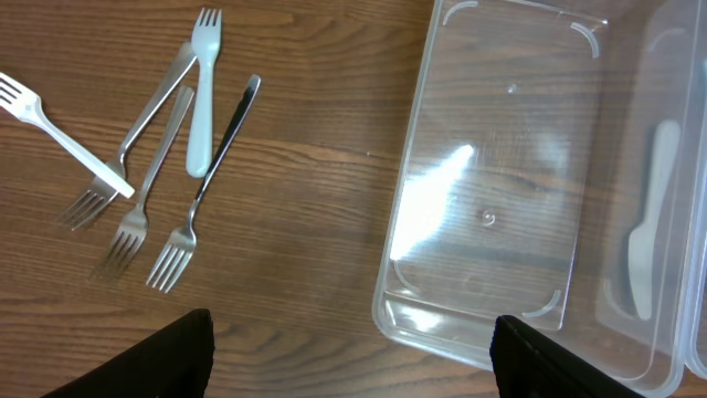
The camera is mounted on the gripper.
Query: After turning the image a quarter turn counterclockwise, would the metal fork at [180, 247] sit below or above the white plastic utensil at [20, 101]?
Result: above
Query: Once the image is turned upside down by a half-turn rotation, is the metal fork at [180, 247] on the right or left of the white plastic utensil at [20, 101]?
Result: left
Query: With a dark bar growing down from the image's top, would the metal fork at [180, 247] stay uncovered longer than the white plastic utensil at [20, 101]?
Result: yes
